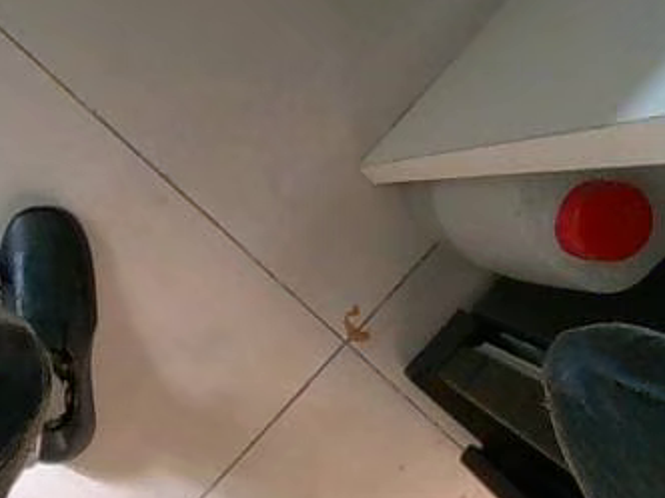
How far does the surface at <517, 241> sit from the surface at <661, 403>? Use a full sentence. As the crow flies, the surface at <661, 403> to the surface at <517, 241> is 17.8 inches.
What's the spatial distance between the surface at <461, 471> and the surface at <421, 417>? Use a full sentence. distance from the surface at <461, 471> to the surface at <421, 417> is roughly 2.4 inches
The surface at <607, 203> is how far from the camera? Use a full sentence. The depth at the surface at <607, 203> is 17.7 inches.
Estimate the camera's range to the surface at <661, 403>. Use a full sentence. The surface at <661, 403> is at a depth of 3.2 inches.
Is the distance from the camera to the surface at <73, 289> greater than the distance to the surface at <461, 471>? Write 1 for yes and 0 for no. 0
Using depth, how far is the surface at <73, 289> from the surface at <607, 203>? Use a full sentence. The distance from the surface at <73, 289> to the surface at <607, 203> is 14.0 inches.
